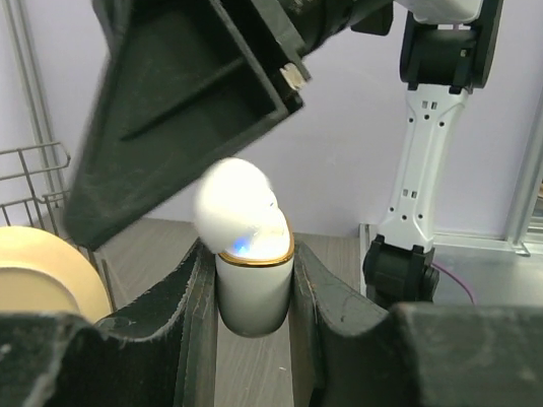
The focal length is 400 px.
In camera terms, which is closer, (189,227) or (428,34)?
(428,34)

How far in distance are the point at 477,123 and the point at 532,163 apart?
0.400 feet

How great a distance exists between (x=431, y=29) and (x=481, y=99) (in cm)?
32.8

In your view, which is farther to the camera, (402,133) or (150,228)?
(150,228)

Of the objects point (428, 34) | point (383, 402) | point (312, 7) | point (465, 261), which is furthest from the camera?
point (465, 261)

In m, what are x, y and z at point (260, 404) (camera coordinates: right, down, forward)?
(-0.013, 0.232, 0.460)

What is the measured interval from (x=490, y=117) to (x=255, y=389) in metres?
0.603

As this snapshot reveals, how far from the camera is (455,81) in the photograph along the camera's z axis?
434mm

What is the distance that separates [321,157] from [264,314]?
69.7cm

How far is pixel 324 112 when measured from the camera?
0.753 metres

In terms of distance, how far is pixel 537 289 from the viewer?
25.92 inches

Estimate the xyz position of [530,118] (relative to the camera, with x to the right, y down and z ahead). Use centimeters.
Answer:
(45.4, -15.0, 70.0)

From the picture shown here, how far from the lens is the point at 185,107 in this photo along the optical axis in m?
0.135

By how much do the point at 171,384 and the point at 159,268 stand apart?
674mm

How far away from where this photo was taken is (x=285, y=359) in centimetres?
51.9

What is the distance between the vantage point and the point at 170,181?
0.432 ft

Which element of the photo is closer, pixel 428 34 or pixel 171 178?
pixel 171 178

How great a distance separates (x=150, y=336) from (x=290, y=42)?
116mm

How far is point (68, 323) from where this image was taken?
36 millimetres

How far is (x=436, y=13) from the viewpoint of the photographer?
39.0cm

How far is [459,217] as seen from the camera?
0.799 m

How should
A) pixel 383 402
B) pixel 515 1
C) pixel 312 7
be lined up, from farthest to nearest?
1. pixel 515 1
2. pixel 312 7
3. pixel 383 402

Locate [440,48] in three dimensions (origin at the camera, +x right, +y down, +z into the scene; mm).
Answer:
(184, -169, 433)
